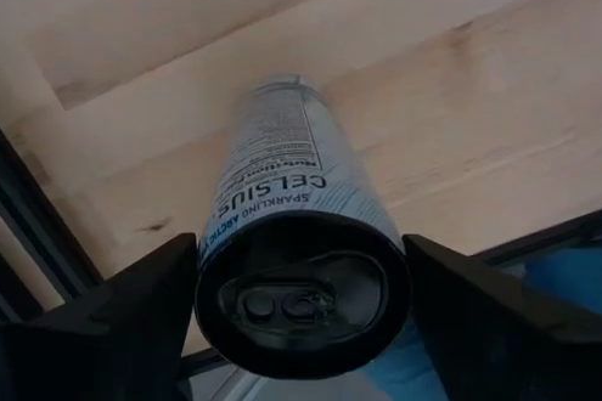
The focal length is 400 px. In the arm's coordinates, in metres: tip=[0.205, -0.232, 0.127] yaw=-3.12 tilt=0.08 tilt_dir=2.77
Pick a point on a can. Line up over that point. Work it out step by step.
Can: pixel (293, 231)
Where the gripper would land: (307, 254)
Offset right in the image ~ -0.005 m
Offset up in the image ~ 0.012 m
Image right, in the arm's axes = (cos(yaw), sin(yaw)) = (cos(-3.12), sin(-3.12)) = (-1.000, -0.022)
Image up, in the arm's axes = (-sin(yaw), cos(yaw)) = (0.022, -1.000)
Move = offset right * image right + offset up * image up = -0.005 * (-1.000, -0.022) + 0.012 * (0.022, -1.000) = (0.005, -0.012) m
Goal = tip + move = (0.205, -0.232) + (0.005, -0.012) = (0.210, -0.244) m
Length of the move = sqrt(0.005**2 + (-0.012)**2) = 0.013 m
Lined up to begin with (within 0.02 m)? 0.013 < 0.02, so yes
